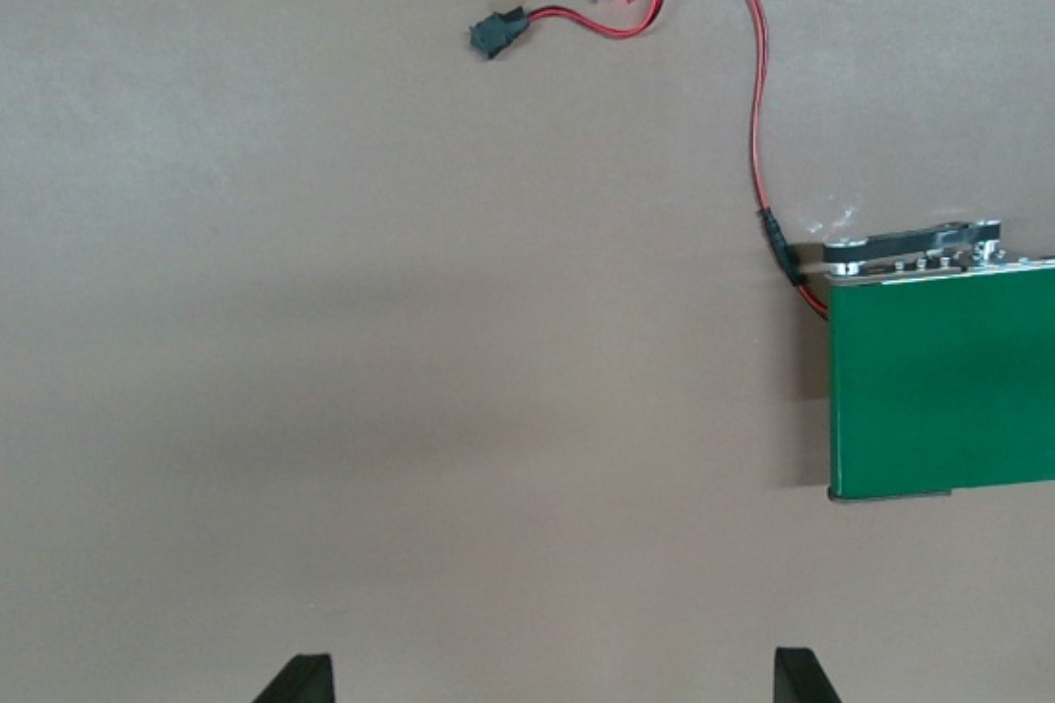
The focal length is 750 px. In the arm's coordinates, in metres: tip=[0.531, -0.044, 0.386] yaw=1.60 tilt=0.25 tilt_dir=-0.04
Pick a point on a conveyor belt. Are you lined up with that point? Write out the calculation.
Conveyor belt: at (1023, 381)
Where the gripper would land: (599, 293)
Offset right in the picture ≈ 0.280 m
Offset up in the picture ≈ -0.048 m
Picture right, in the arm's axes = (cos(yaw), sin(yaw)) = (cos(1.60), sin(1.60)) = (-0.029, 1.000)
Picture up, in the arm's axes = (-sin(yaw), cos(yaw)) = (-1.000, -0.029)
Move = offset right * picture right + offset up * picture up = 0.280 * (-0.029, 1.000) + (-0.048) * (-1.000, -0.029) = (0.040, 0.281) m
Goal = tip + move = (0.531, -0.044) + (0.040, 0.281) = (0.571, 0.237) m
Distance to move = sqrt(0.040^2 + 0.281^2) = 0.284 m
Lined up (within 0.02 m)? 0.284 >= 0.02, so no
